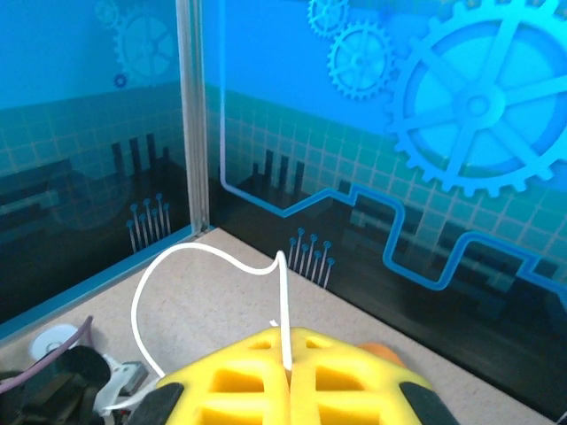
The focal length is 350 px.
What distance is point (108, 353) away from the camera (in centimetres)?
65.3

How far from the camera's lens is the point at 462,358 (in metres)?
0.691

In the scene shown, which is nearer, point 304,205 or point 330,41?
point 330,41

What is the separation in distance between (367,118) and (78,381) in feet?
1.885

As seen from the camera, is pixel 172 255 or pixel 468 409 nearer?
pixel 468 409

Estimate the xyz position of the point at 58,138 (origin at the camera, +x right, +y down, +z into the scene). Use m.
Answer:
(-0.425, -0.146, 0.645)

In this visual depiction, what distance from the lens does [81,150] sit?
0.689 metres

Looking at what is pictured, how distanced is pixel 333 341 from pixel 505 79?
553 millimetres

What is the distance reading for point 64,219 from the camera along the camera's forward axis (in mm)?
715

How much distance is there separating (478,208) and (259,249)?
1.810 ft

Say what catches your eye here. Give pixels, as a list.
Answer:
- thin white cable [136,297]

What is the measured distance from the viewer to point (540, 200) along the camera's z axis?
515mm

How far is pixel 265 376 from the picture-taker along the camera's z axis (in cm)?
6.9

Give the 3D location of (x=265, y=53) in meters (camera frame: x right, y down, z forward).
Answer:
(-0.040, -0.332, 0.704)

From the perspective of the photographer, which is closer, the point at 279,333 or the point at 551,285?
the point at 279,333

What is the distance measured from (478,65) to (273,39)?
0.378 meters

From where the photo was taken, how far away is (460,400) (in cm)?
63.8

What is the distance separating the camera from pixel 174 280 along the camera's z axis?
0.829m
